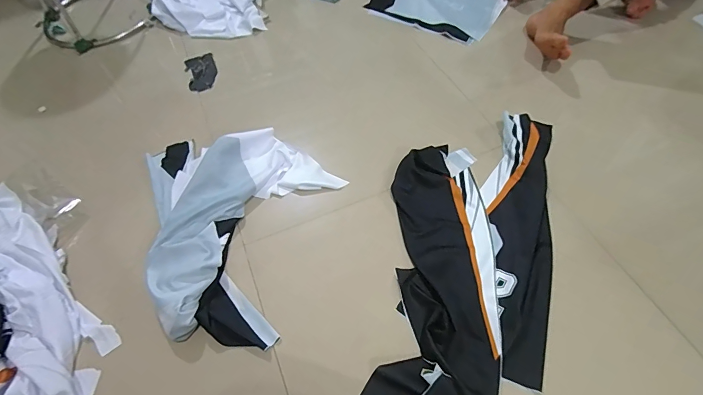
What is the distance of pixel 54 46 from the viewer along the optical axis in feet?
3.71

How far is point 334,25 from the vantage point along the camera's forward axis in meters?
2.10

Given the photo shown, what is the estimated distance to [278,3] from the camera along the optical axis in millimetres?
1891

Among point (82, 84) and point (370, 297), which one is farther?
point (82, 84)

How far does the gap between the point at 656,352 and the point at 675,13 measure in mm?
942

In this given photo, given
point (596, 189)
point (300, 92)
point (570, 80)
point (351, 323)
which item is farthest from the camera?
point (300, 92)

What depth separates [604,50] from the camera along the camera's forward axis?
3.152 ft

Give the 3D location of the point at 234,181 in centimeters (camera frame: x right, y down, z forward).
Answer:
(-24.1, -3.4, 78.3)

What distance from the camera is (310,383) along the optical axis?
1.934 feet

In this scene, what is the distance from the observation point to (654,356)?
0.58 meters

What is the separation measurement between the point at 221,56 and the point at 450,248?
1.68 metres

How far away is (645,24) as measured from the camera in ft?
3.33

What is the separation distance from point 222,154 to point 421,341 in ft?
1.72

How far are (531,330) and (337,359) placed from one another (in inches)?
12.20

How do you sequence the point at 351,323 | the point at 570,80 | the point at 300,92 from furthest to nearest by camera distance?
the point at 300,92 > the point at 570,80 > the point at 351,323

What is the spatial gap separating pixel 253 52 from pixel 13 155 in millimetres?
1280

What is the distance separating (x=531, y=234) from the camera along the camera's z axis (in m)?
0.70

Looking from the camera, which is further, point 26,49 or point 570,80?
point 26,49

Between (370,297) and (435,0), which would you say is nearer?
(370,297)

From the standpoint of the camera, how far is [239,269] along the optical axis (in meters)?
0.71

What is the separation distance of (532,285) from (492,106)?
1.455 feet

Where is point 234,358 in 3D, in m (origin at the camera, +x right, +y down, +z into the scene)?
(-0.187, 0.259, 0.610)

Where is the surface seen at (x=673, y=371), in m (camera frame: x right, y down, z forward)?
(0.476, 0.257, 0.560)
